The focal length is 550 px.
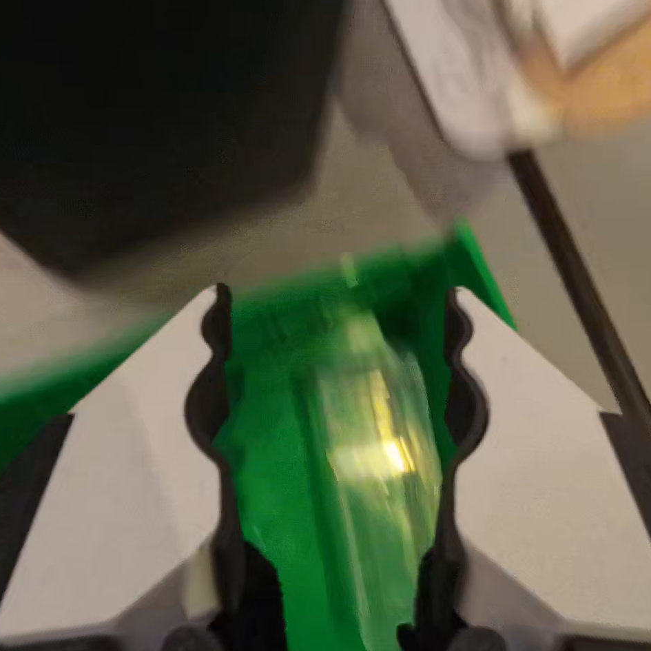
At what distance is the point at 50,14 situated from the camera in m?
0.159

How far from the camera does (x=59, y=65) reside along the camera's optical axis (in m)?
0.177

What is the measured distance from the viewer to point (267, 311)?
24.7 centimetres

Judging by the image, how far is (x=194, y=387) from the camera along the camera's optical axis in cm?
9.8

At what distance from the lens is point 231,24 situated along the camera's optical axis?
0.192m

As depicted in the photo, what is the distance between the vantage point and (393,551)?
31.9cm

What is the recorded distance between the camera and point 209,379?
102mm

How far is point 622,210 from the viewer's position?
0.389m

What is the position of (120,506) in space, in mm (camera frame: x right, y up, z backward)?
(-28, -25, -75)

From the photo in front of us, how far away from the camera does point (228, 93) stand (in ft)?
0.742
